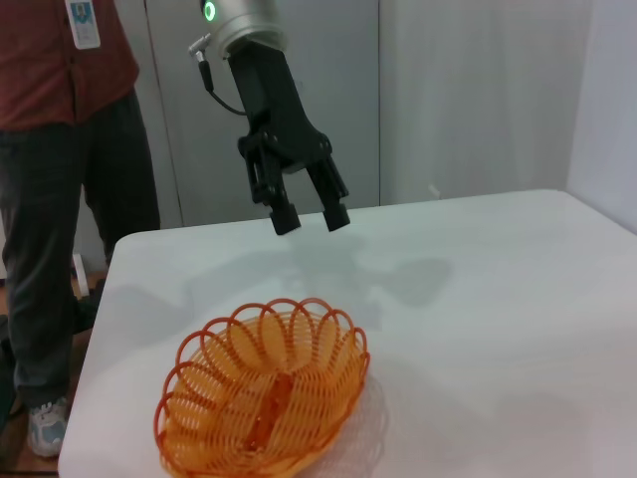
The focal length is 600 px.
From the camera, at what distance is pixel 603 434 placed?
1.420ft

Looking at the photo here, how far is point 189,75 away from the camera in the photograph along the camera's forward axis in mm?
1838

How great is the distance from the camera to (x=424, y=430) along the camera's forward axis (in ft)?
1.436

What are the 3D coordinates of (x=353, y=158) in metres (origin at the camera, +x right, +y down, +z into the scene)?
(0.099, -0.283, 2.074)

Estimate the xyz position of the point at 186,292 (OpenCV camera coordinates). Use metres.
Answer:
(-0.142, 0.053, 0.618)

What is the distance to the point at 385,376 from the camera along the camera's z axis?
0.492m

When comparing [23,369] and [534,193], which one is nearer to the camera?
[534,193]

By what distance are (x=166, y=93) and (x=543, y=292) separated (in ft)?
4.985

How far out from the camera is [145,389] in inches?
18.99

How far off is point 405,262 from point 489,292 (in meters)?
0.101

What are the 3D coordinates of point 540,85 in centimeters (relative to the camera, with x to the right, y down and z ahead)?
(32.7, -23.6, 92.2)

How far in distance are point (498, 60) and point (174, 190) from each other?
1.241 m

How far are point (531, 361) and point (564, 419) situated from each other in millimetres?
69

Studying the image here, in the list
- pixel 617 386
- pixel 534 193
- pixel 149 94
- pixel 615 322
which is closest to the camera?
pixel 617 386

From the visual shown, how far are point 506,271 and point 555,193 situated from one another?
0.843 ft

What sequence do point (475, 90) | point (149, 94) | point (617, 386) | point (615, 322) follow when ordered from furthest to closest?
point (149, 94) > point (475, 90) > point (615, 322) > point (617, 386)

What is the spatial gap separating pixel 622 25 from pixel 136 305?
24.66 inches

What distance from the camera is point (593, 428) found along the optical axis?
0.438 m

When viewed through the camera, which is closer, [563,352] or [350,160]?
[563,352]

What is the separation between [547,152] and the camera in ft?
3.008

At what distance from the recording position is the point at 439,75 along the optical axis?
1382 millimetres

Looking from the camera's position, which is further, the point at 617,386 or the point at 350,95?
the point at 350,95

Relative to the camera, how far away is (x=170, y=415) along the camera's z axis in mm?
414
